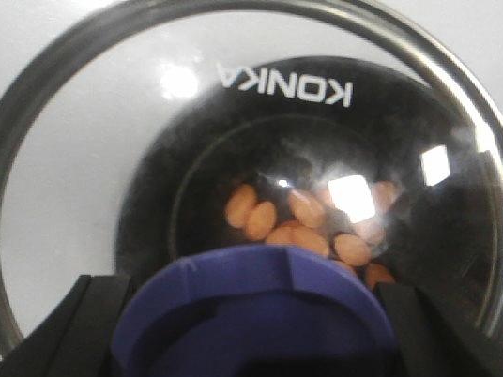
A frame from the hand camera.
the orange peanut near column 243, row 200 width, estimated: 1.4 cm
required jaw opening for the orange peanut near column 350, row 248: 2.1 cm
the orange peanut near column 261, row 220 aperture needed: 1.7 cm
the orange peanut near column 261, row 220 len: 2.3 cm
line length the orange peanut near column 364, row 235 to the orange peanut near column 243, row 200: 7.2 cm
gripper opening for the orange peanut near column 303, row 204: 1.6 cm
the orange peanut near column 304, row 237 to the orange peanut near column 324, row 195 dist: 2.7 cm
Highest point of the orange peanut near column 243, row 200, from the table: 1.9 cm
